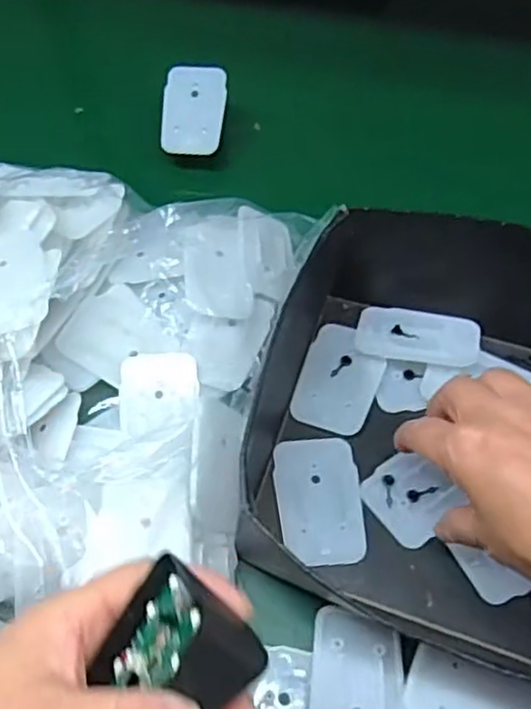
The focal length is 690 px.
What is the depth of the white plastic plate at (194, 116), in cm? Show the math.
Edges: (193, 66), (193, 156)
Real size ~ 6.7 cm
Size in pixels = 156 - 66 = 90 px
Distance = focal length * real size / size in pixels = 690 * 6.7 / 90 = 51.4 cm
